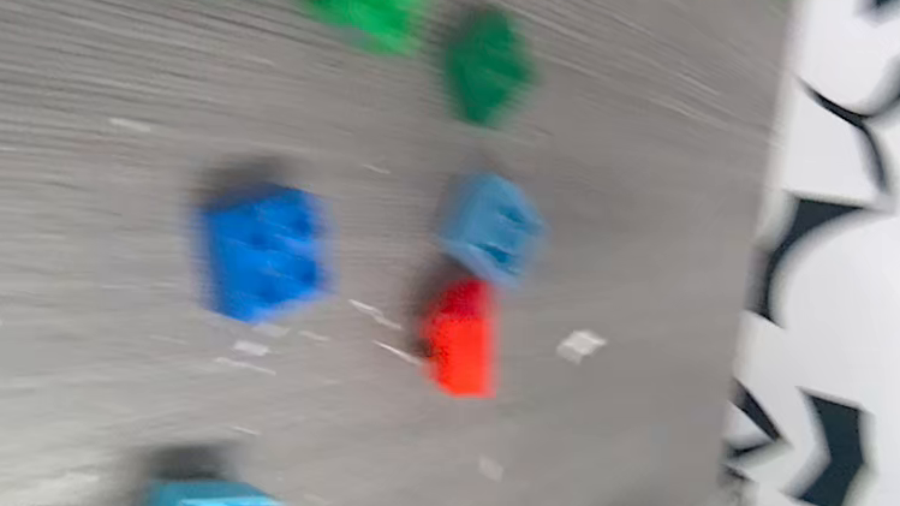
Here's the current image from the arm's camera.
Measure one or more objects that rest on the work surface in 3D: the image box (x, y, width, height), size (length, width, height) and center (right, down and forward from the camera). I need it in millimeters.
- blue toy block: [203, 187, 125, 135]; [35, 32, 23]; [-61, 0, 265] mm

